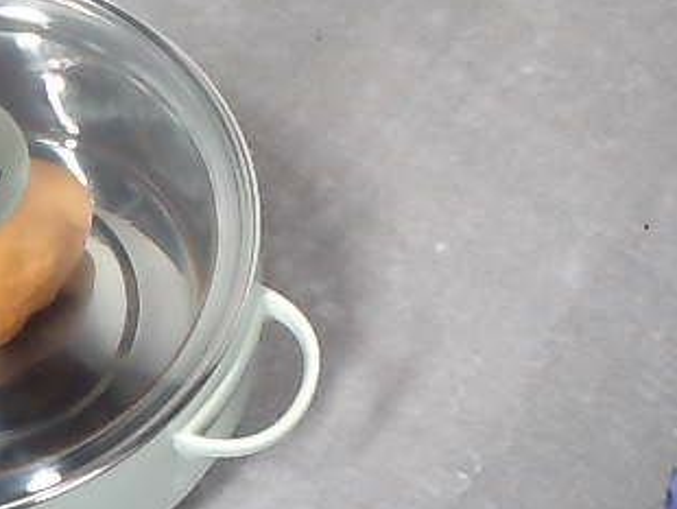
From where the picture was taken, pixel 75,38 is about 41.9 centimetres away.
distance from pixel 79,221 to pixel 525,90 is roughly 29.8 centimetres
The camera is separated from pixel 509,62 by 61.3 centimetres.
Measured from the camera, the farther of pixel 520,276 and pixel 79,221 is pixel 520,276.
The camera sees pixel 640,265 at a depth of 55.8 centimetres.
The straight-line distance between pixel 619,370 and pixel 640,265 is 6.7 centimetres.
